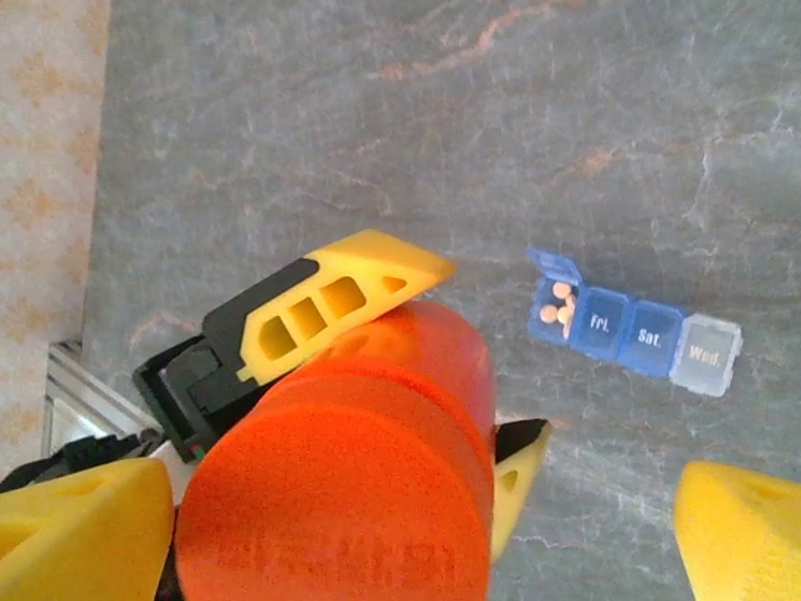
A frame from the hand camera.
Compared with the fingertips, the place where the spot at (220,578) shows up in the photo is lower.
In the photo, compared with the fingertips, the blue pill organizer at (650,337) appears higher.
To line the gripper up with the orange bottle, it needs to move 1.3 cm left.
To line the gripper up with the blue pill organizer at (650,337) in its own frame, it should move 12.6 cm right and 9.9 cm down.
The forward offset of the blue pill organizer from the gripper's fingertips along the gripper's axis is 20.2 cm.
